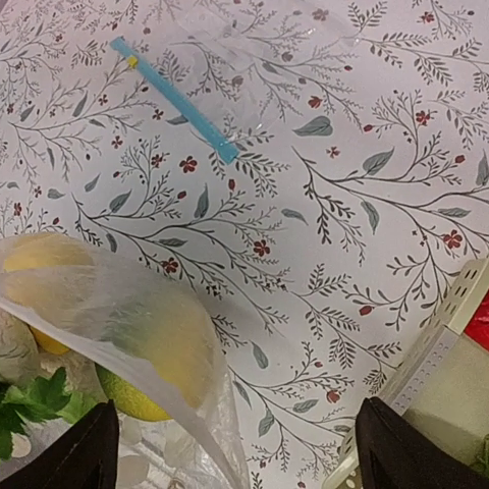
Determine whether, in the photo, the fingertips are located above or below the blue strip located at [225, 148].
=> below
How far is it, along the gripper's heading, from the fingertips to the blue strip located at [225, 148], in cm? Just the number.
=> 25.4
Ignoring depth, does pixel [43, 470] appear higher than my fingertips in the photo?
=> no
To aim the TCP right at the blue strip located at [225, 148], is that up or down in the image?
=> up
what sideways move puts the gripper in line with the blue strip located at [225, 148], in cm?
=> left 0.7
